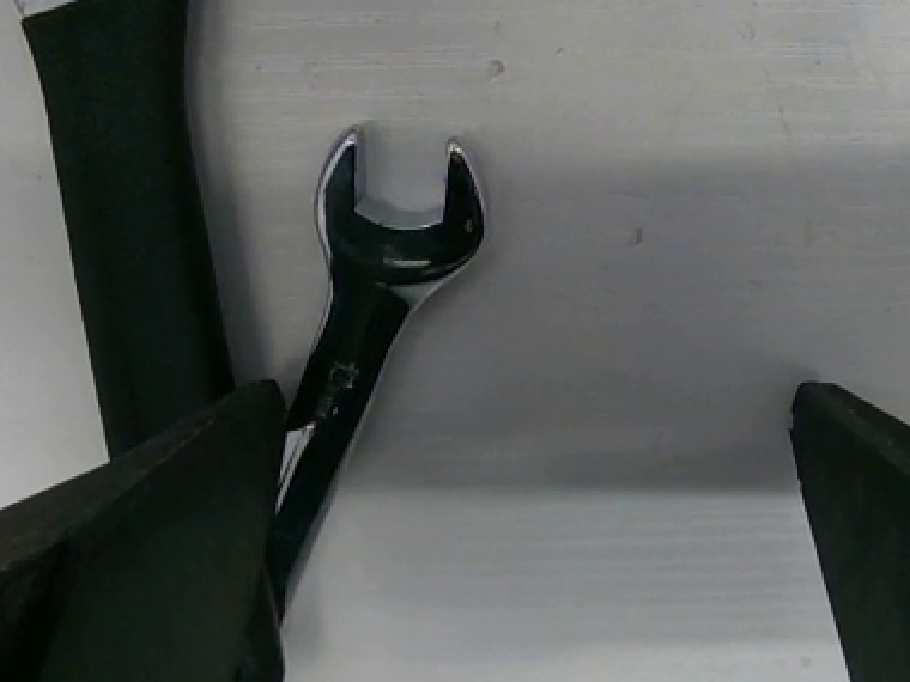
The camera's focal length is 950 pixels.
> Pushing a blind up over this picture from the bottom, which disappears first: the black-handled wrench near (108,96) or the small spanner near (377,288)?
The small spanner.
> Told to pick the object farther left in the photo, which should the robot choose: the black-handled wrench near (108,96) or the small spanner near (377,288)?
The black-handled wrench.
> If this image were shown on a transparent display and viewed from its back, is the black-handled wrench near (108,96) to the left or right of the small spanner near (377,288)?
Right.
